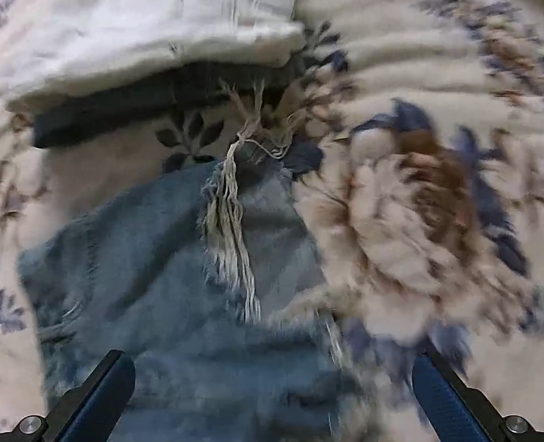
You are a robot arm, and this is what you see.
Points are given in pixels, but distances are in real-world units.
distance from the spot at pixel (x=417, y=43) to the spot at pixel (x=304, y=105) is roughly 11.0 cm
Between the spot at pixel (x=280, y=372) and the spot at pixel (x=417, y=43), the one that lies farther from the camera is the spot at pixel (x=417, y=43).
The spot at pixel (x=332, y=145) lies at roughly 19.6 cm from the camera.
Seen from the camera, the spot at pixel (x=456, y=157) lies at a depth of 19.1 cm.
